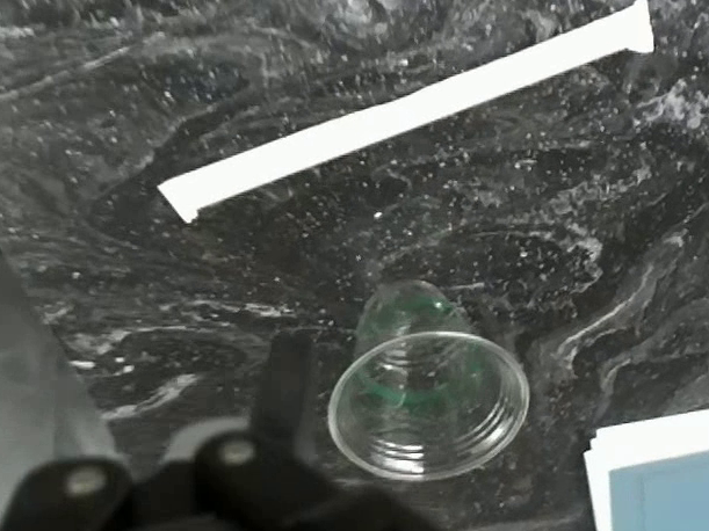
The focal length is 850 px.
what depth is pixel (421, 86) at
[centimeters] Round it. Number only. 40
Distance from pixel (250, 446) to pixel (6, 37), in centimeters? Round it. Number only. 32
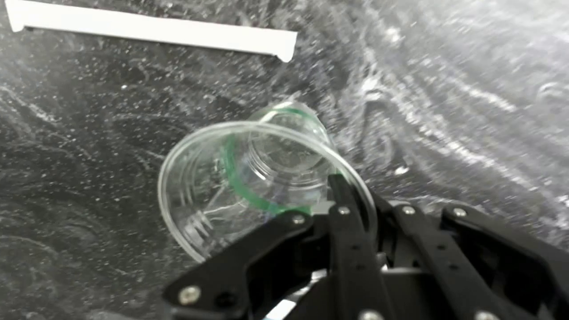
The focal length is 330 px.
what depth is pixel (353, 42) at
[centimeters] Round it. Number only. 28
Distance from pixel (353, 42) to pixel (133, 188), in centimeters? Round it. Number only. 26
